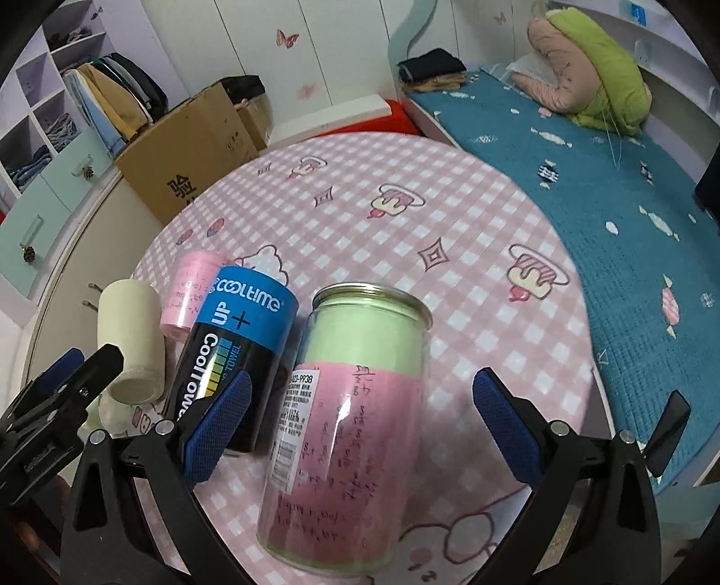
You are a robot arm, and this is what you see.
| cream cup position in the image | [131, 333] |
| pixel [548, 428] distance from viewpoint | 63 mm |
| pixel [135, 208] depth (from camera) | 818 mm |
